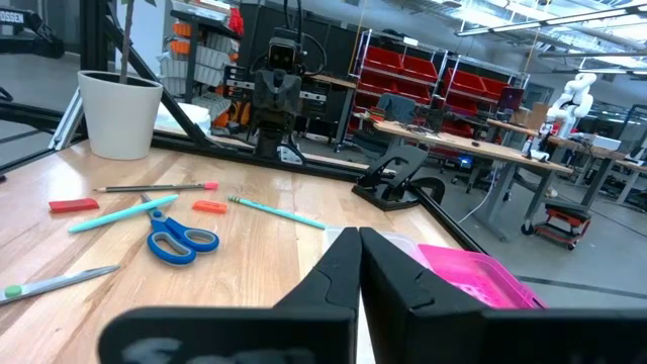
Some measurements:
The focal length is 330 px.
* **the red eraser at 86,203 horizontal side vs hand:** left
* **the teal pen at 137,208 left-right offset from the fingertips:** 10.3 in left
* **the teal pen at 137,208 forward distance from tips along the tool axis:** 11.7 in
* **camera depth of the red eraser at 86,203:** 16.5 in
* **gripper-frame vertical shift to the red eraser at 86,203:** 4.6 in down
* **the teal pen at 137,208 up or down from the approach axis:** down
